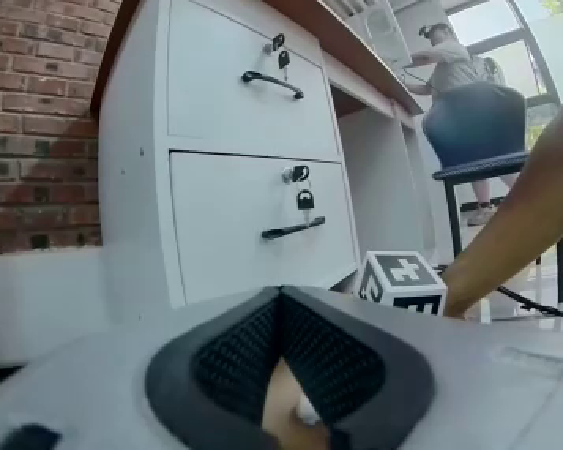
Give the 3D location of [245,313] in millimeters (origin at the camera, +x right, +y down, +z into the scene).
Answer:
(-14, 35, 94)

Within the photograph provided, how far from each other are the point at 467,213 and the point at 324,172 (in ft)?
9.12

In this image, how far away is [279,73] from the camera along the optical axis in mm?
300

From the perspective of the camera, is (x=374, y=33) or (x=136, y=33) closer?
(x=136, y=33)

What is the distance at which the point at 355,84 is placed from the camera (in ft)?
1.80

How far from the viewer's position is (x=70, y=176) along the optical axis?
1.618 feet

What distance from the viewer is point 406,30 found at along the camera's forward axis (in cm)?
223.3

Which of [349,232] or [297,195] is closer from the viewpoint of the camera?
[297,195]

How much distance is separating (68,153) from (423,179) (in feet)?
4.41

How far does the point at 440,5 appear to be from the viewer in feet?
6.16

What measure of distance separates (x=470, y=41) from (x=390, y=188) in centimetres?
313.0

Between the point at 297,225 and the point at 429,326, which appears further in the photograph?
the point at 297,225

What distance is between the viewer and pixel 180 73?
0.632ft

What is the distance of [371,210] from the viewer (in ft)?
3.03

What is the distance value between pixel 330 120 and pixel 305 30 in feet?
0.63

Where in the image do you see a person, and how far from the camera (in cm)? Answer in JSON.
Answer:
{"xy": [461, 87], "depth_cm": 84.5}

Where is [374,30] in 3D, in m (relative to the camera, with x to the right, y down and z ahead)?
(0.798, -1.548, 1.483)

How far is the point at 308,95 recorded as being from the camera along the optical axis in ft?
1.15
